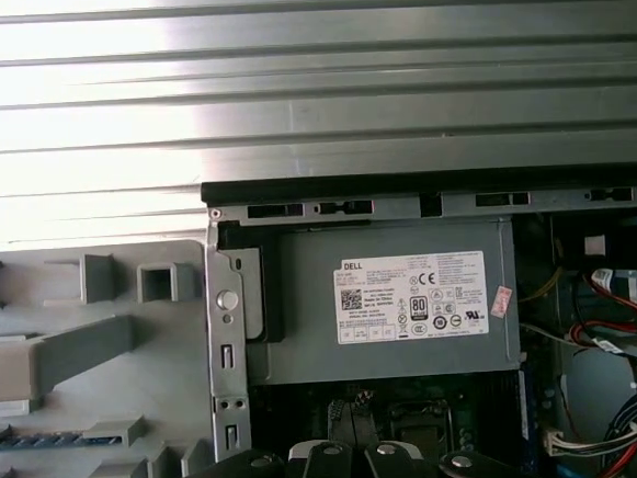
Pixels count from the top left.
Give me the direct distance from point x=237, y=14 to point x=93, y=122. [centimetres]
about 15.8 centimeters
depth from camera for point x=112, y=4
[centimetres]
about 38.9 centimeters
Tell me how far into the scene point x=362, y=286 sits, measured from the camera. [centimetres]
about 22.0 centimeters
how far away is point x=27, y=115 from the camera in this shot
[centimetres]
about 38.3 centimeters
